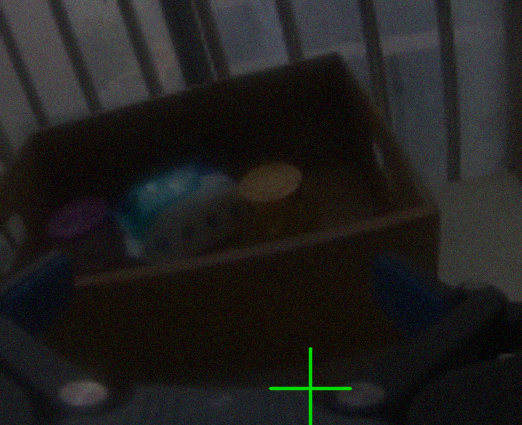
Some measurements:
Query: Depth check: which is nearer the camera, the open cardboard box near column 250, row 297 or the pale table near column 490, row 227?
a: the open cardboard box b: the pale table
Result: a
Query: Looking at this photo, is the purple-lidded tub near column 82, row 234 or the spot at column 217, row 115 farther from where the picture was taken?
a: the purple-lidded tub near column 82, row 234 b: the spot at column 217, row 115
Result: b
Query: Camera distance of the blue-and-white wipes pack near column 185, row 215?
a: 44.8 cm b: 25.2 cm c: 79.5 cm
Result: a
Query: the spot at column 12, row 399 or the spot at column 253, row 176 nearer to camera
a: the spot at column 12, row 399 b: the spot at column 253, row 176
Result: a
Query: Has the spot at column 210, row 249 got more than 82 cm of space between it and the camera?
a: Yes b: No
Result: b
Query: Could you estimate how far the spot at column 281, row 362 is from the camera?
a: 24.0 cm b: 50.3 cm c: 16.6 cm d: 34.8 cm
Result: d
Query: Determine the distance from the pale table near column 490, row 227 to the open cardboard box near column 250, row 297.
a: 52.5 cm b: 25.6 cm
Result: b
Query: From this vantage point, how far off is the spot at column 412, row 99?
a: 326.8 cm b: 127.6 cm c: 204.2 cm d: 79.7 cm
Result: d
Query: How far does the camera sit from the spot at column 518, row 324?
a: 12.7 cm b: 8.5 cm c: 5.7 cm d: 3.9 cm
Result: b
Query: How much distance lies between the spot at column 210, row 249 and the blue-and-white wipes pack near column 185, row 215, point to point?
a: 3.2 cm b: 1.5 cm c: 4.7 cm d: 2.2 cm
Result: c
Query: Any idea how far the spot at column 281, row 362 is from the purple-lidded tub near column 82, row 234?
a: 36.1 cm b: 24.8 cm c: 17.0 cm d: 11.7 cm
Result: b
